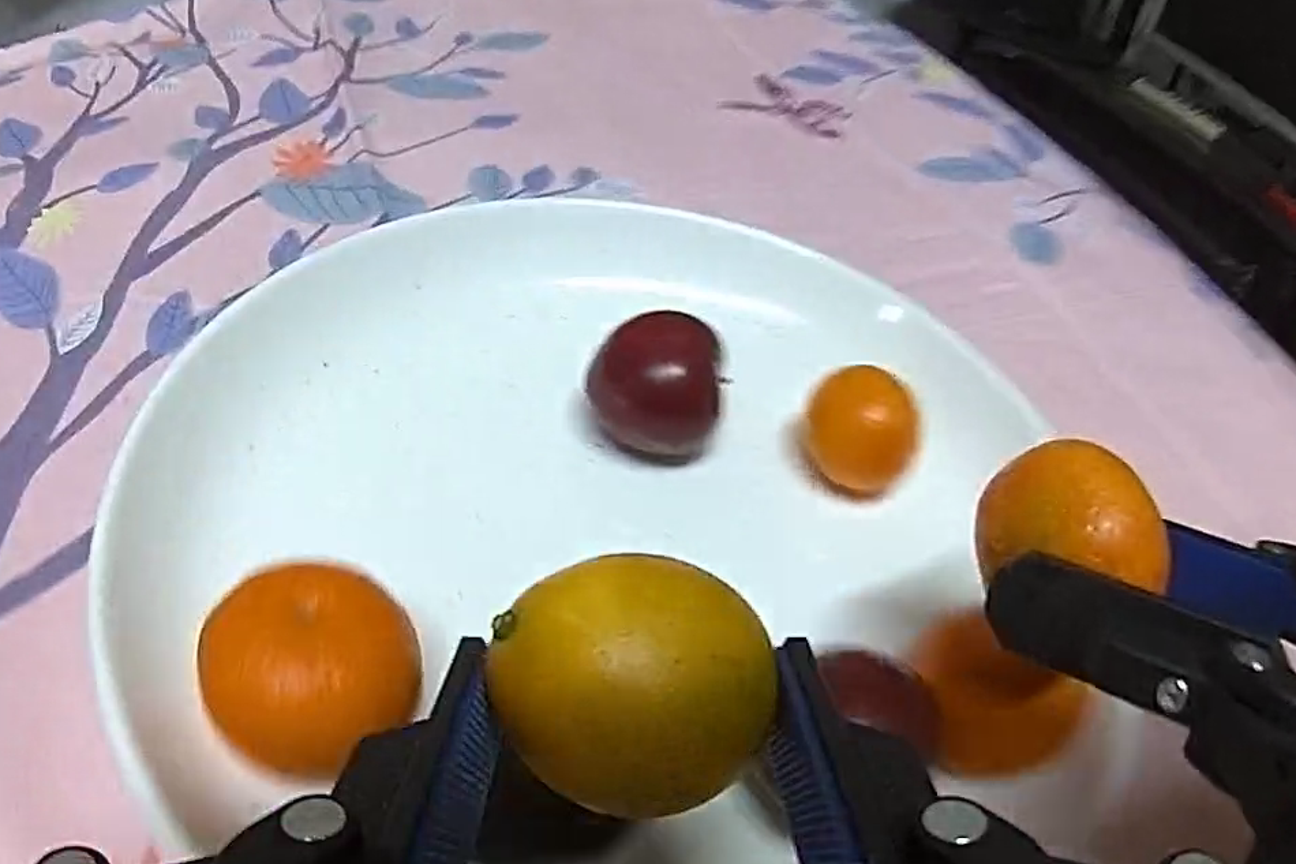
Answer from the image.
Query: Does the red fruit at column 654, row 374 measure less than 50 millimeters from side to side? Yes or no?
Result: yes
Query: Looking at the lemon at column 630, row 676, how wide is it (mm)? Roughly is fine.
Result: Around 37 millimeters, I'd say.
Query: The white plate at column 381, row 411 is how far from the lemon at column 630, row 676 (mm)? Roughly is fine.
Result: The distance is about 155 millimeters.
